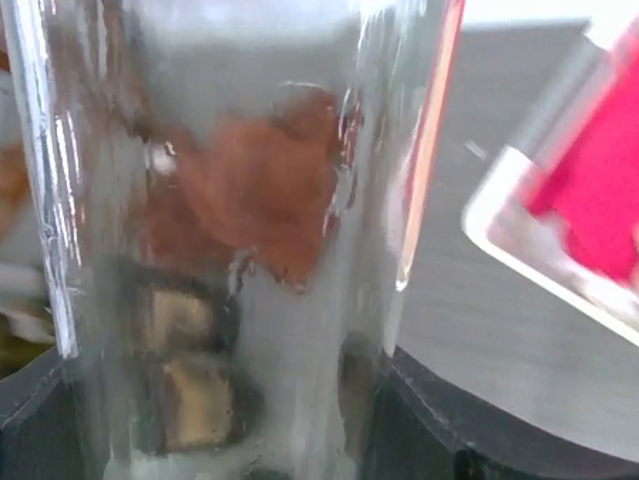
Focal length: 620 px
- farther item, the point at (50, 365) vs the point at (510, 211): the point at (510, 211)
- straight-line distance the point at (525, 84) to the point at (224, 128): 48.3 centimeters
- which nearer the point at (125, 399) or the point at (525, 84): the point at (125, 399)
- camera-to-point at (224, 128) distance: 7.0 centimeters
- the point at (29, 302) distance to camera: 40.5 centimeters
